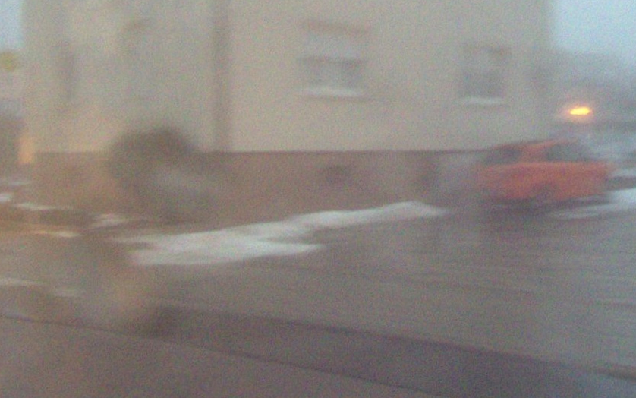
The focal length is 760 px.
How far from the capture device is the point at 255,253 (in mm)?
11131

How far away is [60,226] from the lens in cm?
1446

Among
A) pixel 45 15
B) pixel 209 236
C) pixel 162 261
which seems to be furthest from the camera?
pixel 45 15

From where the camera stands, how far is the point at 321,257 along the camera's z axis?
34.8 ft

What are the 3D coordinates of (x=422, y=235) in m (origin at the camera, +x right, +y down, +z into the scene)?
(1.70, 0.58, 12.13)

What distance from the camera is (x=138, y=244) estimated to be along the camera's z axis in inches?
482

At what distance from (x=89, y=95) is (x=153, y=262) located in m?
7.21

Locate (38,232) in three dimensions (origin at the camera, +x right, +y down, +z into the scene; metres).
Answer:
(-4.72, 0.52, 14.08)

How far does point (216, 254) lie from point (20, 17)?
11450 millimetres

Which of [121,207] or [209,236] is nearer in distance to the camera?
[209,236]

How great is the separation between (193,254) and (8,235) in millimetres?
5102

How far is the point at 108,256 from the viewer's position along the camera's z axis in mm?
11195

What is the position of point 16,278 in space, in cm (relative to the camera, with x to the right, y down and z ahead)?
(-362, 92, 1008)

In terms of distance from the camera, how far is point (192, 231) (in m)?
13.3

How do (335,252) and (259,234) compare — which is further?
(259,234)

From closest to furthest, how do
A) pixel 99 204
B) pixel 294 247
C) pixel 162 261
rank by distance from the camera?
pixel 162 261 → pixel 294 247 → pixel 99 204

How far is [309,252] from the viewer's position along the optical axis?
36.7 ft

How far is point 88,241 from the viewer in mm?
12838

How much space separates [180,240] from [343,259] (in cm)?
281

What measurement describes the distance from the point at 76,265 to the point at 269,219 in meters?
4.13

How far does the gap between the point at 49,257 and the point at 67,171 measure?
7564 mm

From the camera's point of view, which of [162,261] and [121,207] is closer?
[162,261]

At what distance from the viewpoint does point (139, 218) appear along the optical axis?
1536 centimetres
